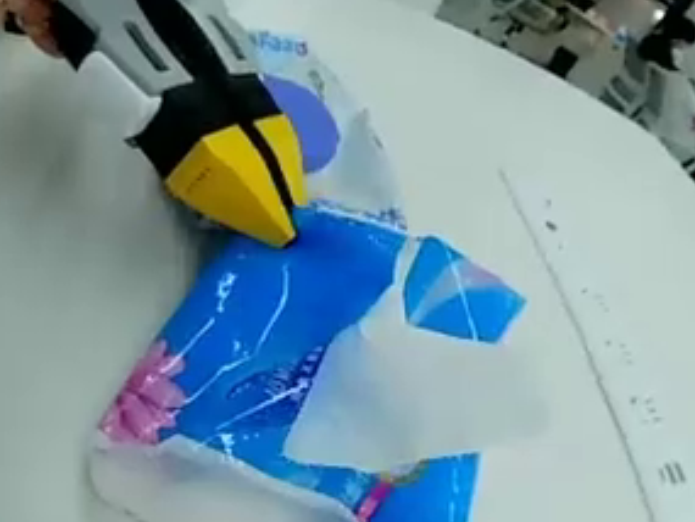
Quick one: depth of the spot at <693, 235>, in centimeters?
57.6 centimeters
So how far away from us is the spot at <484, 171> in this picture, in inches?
15.4 inches
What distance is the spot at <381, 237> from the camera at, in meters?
0.182 meters
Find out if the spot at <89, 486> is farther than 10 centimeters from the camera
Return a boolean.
true
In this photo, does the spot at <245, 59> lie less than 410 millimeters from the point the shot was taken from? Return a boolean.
true
